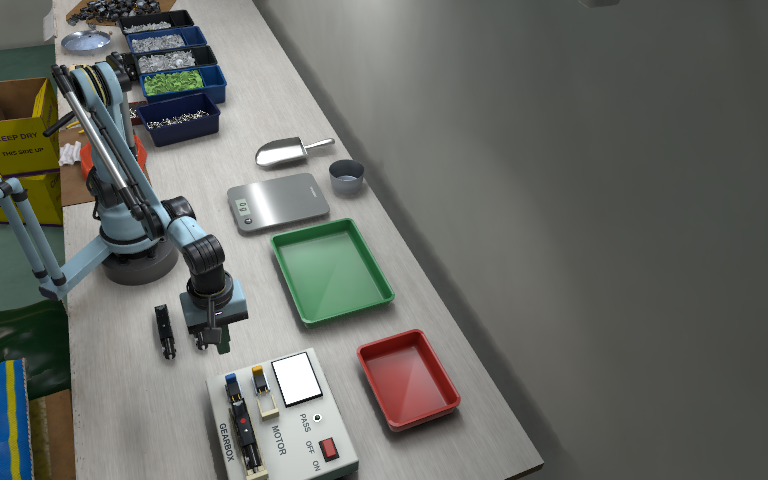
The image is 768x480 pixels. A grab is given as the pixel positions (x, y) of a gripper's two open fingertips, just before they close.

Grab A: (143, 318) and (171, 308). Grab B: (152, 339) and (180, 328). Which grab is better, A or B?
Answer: B

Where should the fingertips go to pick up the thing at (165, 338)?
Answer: [[154, 337], [178, 331]]

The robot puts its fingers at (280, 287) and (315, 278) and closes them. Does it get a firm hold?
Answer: Yes

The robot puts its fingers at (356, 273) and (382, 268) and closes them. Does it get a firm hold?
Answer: Yes

